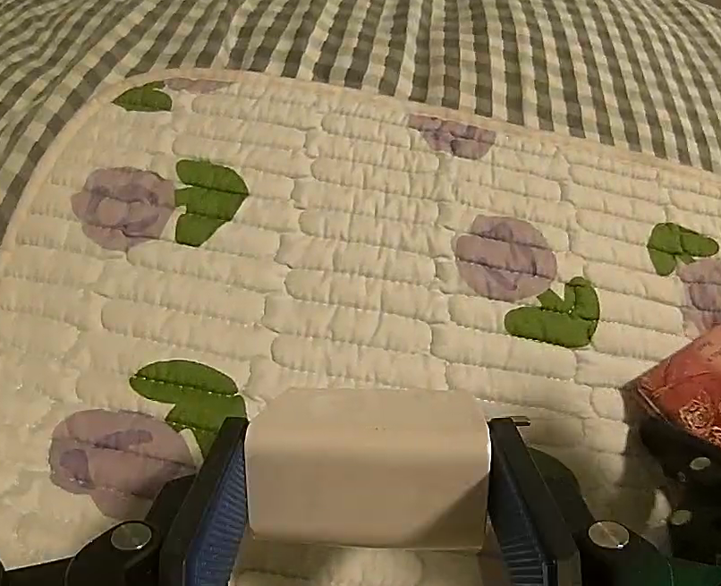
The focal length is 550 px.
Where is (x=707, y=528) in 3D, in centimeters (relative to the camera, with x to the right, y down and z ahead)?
(11.0, 7.5, 13.8)

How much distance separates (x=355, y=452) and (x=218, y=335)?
10.3 centimetres

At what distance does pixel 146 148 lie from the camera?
232 mm

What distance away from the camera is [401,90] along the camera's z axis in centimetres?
28.3

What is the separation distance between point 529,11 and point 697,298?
23.6 centimetres

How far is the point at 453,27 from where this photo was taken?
32.8cm

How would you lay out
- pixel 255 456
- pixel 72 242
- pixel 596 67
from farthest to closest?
pixel 596 67, pixel 72 242, pixel 255 456

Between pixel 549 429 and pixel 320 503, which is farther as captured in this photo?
pixel 549 429

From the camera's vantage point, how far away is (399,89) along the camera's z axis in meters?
0.28

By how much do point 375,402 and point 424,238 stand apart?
124 millimetres

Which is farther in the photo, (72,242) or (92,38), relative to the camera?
(92,38)

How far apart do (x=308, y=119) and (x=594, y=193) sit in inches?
5.86

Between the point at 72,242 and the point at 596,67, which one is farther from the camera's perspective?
the point at 596,67

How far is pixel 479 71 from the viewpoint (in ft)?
0.99

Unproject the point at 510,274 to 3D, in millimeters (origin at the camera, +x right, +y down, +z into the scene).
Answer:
(64, -8, 230)

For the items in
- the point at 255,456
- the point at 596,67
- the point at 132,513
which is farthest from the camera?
the point at 596,67

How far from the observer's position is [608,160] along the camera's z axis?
27.6cm

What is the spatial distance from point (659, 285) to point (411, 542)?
196mm

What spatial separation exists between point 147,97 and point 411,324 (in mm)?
172

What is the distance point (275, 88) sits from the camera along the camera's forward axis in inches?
10.48

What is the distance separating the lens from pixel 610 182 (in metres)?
0.27

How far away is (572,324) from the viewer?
222 millimetres

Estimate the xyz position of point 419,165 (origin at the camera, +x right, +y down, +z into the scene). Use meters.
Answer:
(0.028, -0.059, 0.253)
